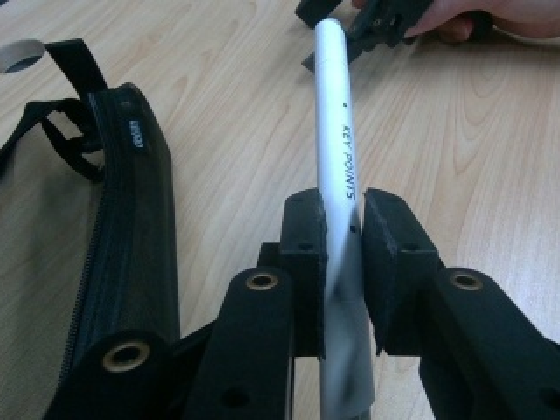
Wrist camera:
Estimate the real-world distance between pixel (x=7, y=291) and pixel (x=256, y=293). approximately 21.8 centimeters
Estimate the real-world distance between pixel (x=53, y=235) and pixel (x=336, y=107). approximately 20.2 centimeters
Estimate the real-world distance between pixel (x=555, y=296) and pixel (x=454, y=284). approximately 16.3 centimeters
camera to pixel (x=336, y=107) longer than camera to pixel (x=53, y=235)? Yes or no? no
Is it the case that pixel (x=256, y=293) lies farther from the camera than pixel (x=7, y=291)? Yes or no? no
